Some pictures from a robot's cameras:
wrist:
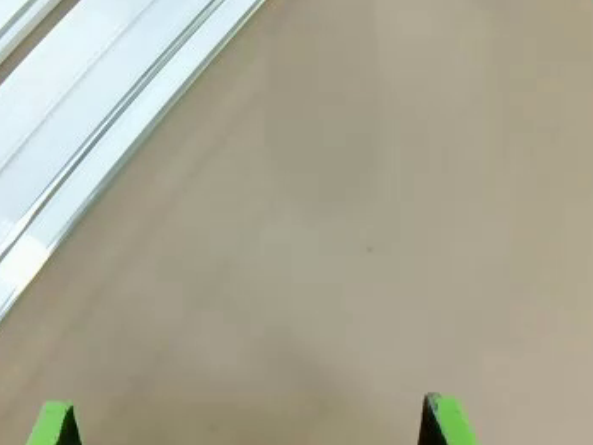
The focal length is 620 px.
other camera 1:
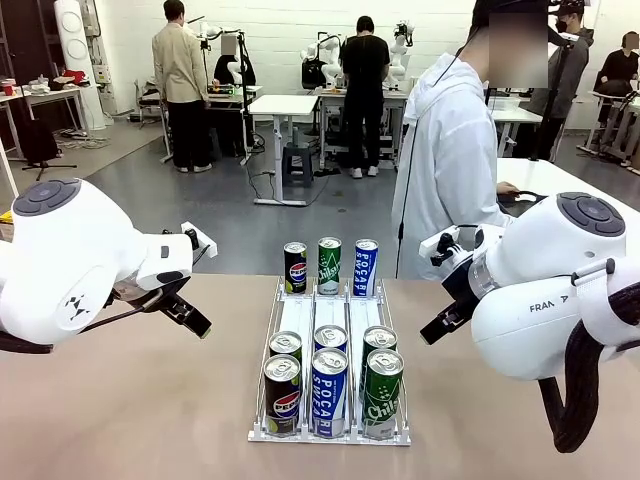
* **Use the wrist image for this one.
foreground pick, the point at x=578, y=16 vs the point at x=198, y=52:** point at x=198, y=52
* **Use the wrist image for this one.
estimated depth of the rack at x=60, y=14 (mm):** 257
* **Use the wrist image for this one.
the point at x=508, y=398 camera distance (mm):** 274
